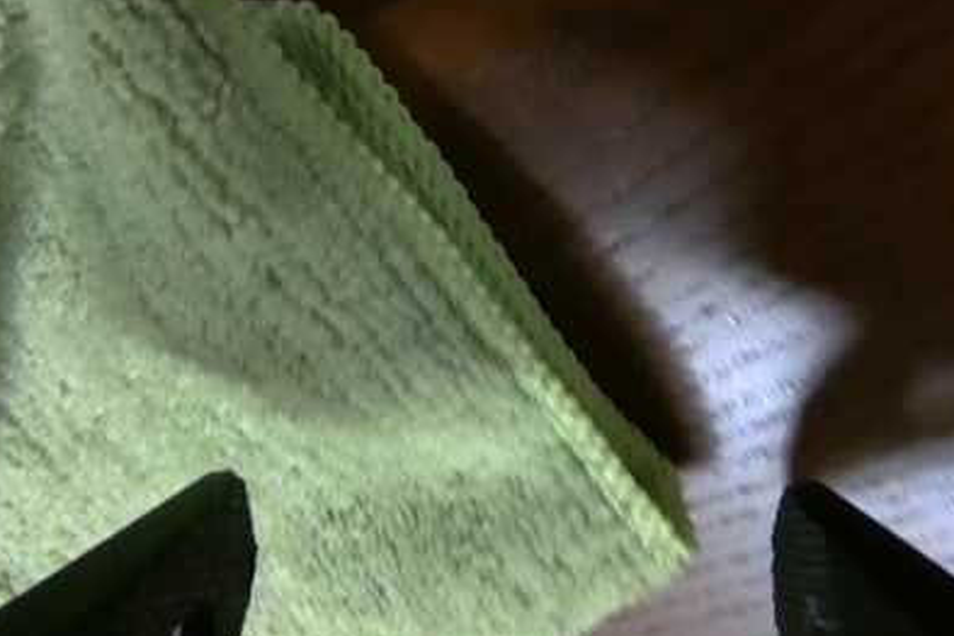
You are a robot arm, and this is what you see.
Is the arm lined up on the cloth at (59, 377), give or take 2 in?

no

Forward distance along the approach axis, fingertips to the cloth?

Roughly 1.4 in.

